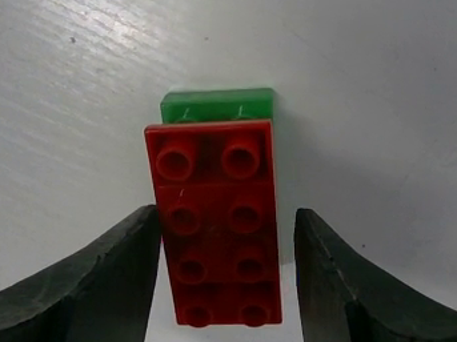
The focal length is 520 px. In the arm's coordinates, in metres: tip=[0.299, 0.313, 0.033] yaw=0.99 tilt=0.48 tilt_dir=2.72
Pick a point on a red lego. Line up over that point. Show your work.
Red lego: at (211, 168)
Going straight down, the gripper lands at: (225, 220)
Offset right in the image ≈ -0.003 m
Offset up in the image ≈ 0.021 m
Image right, in the arm's axes = (cos(yaw), sin(yaw)) = (cos(0.99), sin(0.99)) = (0.549, 0.836)
Image up, in the arm's axes = (-sin(yaw), cos(yaw)) = (-0.836, 0.549)
Move = offset right × image right + offset up × image up = -0.003 × (0.549, 0.836) + 0.021 × (-0.836, 0.549) = (-0.019, 0.009) m
Target = tip + move = (0.299, 0.313) + (-0.019, 0.009) = (0.280, 0.322) m
Length of the move = √((-0.019)² + 0.009²) = 0.021 m
Already lined up (within 0.02 m)? 0.021 ≥ 0.02, so no
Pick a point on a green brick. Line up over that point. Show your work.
Green brick: at (220, 104)
Going straight down, the gripper lands at: (225, 220)
Offset right in the image ≈ -0.003 m
Offset up in the image ≈ 0.032 m
Image right, in the arm's axes = (cos(yaw), sin(yaw)) = (cos(0.99), sin(0.99)) = (0.549, 0.836)
Image up, in the arm's axes = (-sin(yaw), cos(yaw)) = (-0.836, 0.549)
Move = offset right × image right + offset up × image up = -0.003 × (0.549, 0.836) + 0.032 × (-0.836, 0.549) = (-0.028, 0.015) m
Target = tip + move = (0.299, 0.313) + (-0.028, 0.015) = (0.271, 0.328) m
Length of the move = √((-0.028)² + 0.015²) = 0.032 m
Already lined up (within 0.02 m)? 0.032 ≥ 0.02, so no
